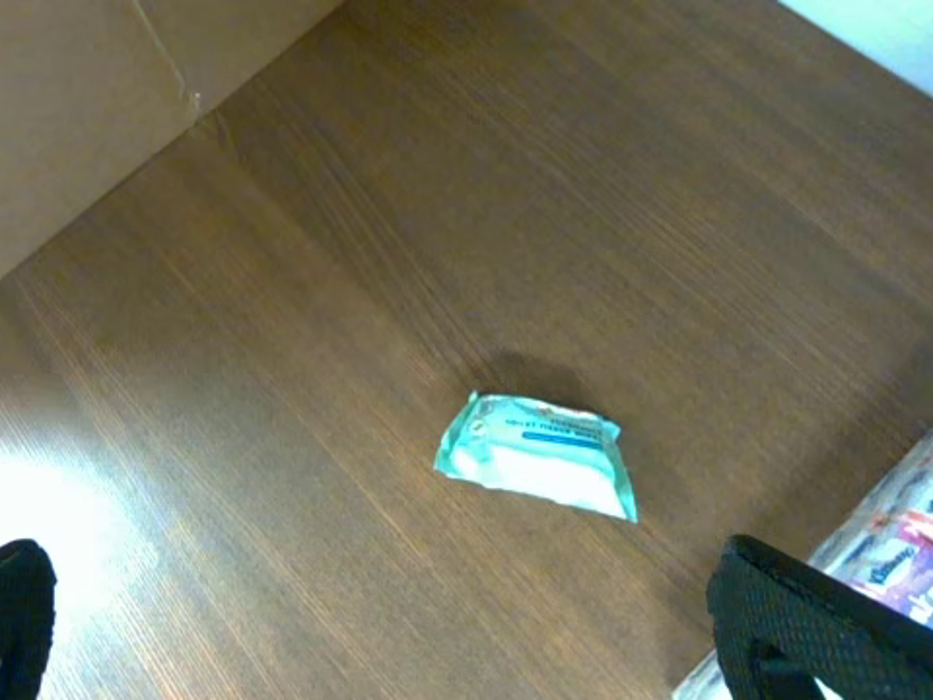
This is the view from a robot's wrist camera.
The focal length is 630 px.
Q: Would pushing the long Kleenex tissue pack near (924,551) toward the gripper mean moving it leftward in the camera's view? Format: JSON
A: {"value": "yes"}
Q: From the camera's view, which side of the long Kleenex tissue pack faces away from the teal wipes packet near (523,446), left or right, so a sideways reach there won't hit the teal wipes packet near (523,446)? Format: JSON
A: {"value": "right"}
